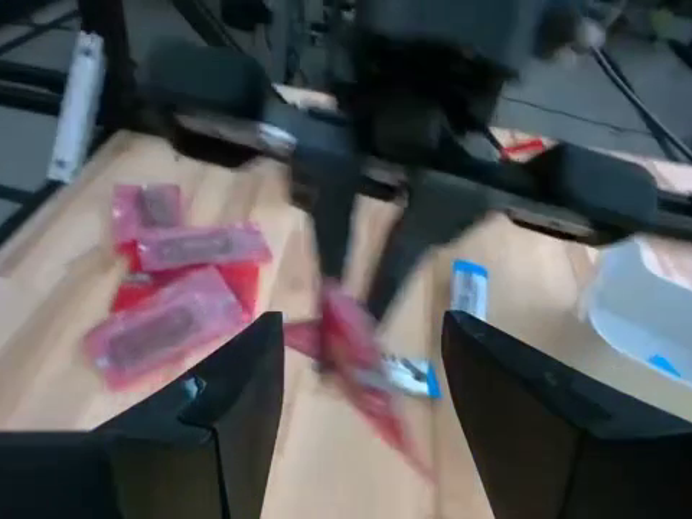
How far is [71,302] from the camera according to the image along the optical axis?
1.186ft

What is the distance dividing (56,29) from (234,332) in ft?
10.170

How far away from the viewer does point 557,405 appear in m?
0.066

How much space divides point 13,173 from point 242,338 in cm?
203.6

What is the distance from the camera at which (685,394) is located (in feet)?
0.959

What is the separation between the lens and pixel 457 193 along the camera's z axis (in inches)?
6.35

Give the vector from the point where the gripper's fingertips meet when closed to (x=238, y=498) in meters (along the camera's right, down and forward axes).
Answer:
(-0.022, 0.017, -0.042)

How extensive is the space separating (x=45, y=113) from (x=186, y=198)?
23.4cm

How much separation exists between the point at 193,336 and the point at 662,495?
34.0 centimetres

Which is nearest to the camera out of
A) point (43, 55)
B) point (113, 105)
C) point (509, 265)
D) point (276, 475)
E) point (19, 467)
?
point (19, 467)

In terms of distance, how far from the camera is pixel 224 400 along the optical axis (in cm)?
6.3

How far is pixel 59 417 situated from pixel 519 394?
31.7 cm

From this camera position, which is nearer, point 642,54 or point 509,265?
point 509,265

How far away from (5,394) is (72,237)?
0.510 ft

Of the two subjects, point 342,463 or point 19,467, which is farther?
point 342,463

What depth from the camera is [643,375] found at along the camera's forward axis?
0.301 m

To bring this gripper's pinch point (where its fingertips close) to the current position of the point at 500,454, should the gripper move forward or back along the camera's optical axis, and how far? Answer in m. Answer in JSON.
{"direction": "back", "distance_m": 0.028}

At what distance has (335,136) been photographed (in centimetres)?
16.8

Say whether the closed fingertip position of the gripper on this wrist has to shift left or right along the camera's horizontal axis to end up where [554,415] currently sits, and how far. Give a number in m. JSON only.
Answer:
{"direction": "right", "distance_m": 0.022}

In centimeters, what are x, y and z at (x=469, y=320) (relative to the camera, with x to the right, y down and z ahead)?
(2.6, 1.3, 10.1)

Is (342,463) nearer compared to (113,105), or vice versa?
(342,463)

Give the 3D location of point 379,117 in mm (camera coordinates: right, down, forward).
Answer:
(12, -50, 167)

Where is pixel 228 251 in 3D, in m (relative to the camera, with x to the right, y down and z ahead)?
(-0.105, -0.007, 0.419)

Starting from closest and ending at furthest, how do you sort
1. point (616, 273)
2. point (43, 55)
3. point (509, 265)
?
point (616, 273)
point (509, 265)
point (43, 55)

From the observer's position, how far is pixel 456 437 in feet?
1.082

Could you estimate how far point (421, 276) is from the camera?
1.437 ft

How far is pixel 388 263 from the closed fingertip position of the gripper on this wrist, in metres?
0.062
